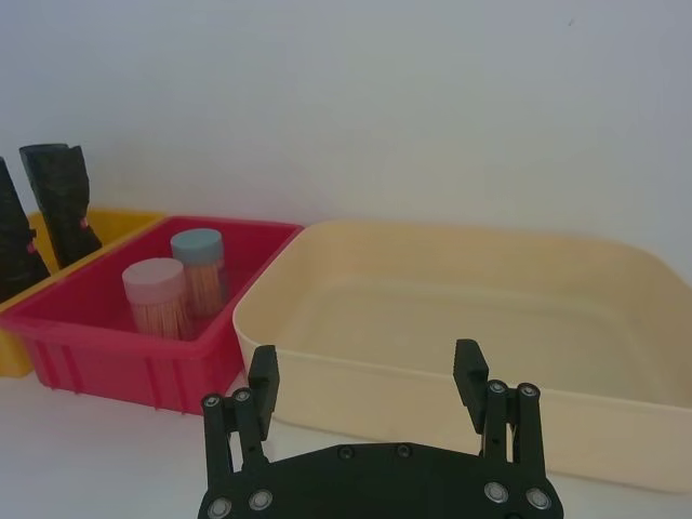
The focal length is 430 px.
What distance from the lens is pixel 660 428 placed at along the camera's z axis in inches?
9.63

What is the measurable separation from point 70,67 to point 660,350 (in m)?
0.70

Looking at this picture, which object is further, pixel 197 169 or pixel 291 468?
pixel 197 169

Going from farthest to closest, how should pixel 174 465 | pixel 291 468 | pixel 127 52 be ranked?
pixel 127 52 > pixel 174 465 > pixel 291 468

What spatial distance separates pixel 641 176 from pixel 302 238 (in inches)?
13.72

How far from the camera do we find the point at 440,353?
40.2 centimetres

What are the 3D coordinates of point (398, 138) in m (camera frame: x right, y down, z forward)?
(0.054, -0.131, 0.462)

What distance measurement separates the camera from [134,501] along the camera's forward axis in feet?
0.92

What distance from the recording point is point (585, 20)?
0.37 meters

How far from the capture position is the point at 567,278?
0.45 meters

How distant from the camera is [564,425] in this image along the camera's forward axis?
0.855ft

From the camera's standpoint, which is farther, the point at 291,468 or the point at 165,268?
the point at 165,268

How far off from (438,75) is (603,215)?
22.8 centimetres

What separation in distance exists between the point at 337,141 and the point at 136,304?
0.27 m

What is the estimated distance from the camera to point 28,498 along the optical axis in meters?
0.28

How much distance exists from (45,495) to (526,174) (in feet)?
1.61

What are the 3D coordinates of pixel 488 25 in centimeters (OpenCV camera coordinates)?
(13.1, -21.9, 39.4)

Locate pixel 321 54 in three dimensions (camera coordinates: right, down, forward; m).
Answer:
(-0.028, -0.214, 0.441)

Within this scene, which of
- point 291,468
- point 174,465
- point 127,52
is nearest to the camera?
point 291,468

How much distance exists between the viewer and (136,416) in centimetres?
33.8

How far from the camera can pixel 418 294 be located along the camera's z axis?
18.93 inches

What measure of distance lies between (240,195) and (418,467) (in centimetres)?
47.4
